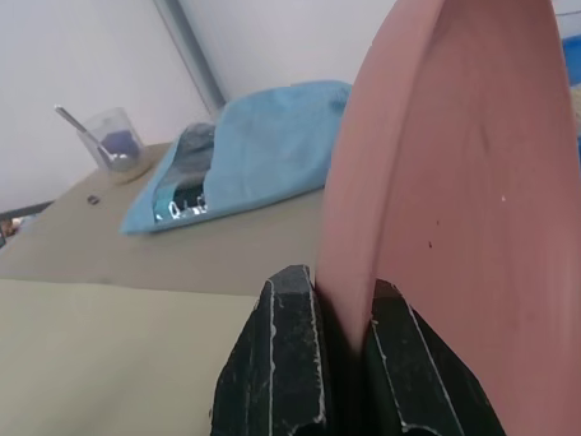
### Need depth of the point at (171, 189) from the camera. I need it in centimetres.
Close to 66.5 centimetres.

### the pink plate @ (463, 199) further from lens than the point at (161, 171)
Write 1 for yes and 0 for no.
0

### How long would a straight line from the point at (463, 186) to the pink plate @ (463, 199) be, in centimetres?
About 0.4 centimetres, straight-line.

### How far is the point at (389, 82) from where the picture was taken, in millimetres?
The depth is 78 millimetres.

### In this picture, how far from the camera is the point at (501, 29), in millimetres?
Depth: 152 millimetres.

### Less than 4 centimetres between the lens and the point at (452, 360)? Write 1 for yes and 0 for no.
0

